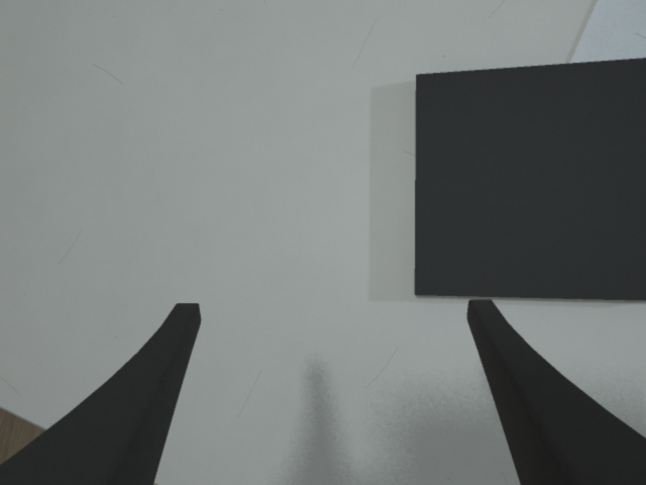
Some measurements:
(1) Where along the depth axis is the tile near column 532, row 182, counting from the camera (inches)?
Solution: approximately 8.4 inches
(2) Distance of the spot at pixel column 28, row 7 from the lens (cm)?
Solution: approximately 28.7 centimeters
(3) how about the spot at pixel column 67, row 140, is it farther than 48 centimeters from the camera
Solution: nope
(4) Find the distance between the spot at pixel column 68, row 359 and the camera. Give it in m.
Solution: approximately 0.269 meters
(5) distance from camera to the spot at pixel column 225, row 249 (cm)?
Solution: approximately 25.2 centimeters
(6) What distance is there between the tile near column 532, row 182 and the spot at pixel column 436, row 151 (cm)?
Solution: approximately 4.0 centimeters
